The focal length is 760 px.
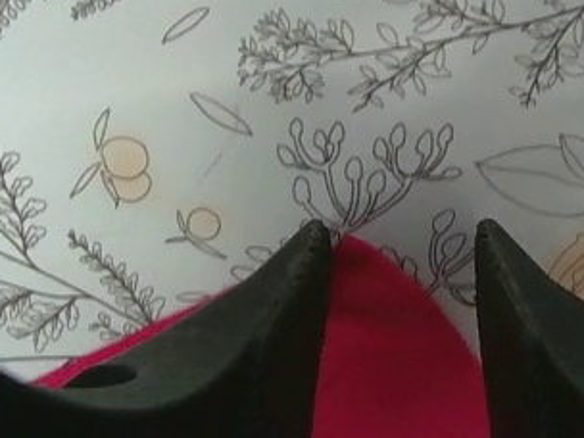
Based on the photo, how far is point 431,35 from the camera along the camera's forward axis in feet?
0.463

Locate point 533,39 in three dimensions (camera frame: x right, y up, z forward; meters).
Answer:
(0.046, 0.034, 0.138)

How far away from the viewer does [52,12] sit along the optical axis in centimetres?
15.1

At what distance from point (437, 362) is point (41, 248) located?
85mm

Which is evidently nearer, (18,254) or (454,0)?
(454,0)

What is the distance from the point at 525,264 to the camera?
11.5cm

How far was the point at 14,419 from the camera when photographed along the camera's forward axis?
0.043m

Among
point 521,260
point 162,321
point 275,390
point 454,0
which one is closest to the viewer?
point 275,390

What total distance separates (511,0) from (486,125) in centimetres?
2.5

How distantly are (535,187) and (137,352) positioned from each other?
0.089m

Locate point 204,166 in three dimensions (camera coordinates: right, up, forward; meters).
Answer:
(-0.017, 0.011, 0.155)

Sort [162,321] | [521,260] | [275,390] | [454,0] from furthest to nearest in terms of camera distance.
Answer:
1. [162,321]
2. [454,0]
3. [521,260]
4. [275,390]

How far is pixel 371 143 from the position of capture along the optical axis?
0.149 m

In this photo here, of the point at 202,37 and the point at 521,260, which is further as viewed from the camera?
the point at 202,37

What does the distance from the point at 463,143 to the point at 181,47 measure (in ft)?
0.192

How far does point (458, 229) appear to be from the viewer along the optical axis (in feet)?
0.495

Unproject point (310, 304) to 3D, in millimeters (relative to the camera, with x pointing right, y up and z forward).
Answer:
(3, -13, 120)

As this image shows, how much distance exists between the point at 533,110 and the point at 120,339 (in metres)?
0.098

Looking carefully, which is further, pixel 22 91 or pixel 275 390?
pixel 22 91

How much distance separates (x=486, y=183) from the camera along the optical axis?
14.8 centimetres

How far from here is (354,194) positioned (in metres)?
0.152

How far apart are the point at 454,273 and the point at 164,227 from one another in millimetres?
60

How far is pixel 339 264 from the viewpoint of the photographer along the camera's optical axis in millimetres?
156
